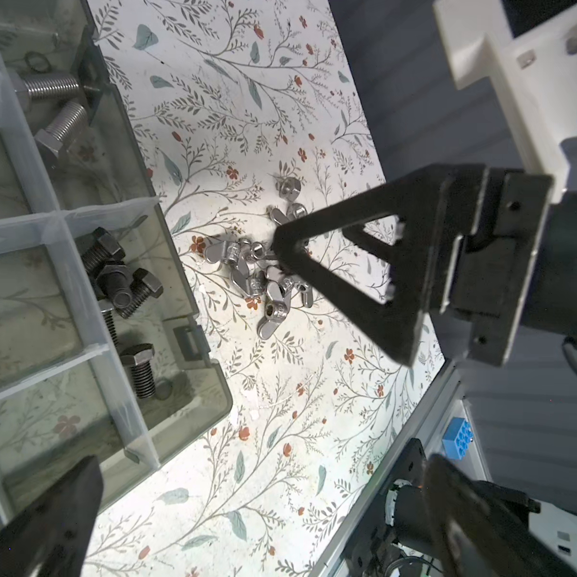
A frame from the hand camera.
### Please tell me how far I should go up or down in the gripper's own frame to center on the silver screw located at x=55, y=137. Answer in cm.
8 cm up.

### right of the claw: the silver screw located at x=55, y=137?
No.

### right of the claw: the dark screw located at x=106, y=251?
No.

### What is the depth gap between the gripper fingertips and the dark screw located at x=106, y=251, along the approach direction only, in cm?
Approx. 15 cm.

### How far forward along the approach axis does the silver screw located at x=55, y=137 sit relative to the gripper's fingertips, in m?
Approx. 0.17 m.

